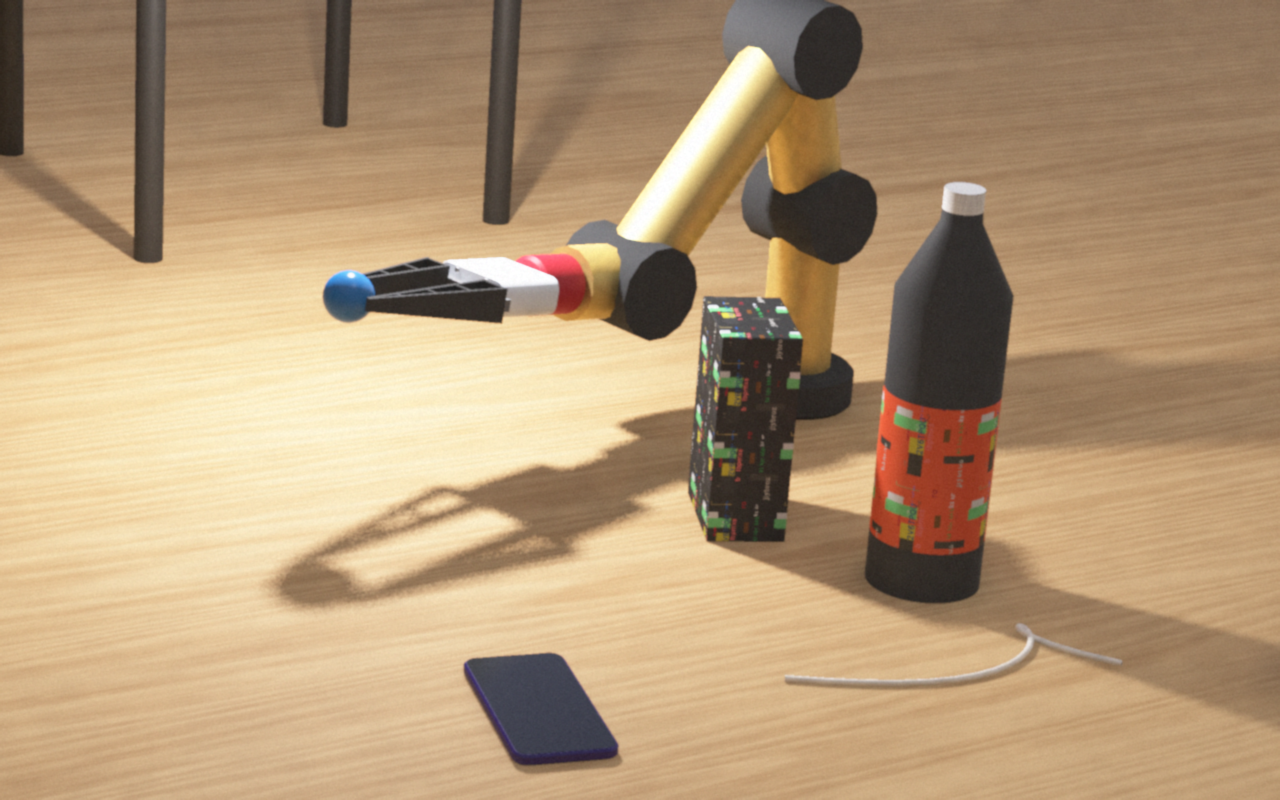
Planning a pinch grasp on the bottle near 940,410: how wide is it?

Something like 0.09 m.

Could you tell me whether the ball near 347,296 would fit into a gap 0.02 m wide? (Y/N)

N

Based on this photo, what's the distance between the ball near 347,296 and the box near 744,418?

0.32 m

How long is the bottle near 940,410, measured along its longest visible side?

Around 0.32 m, longest side.

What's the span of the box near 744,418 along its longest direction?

It's about 0.19 m long.

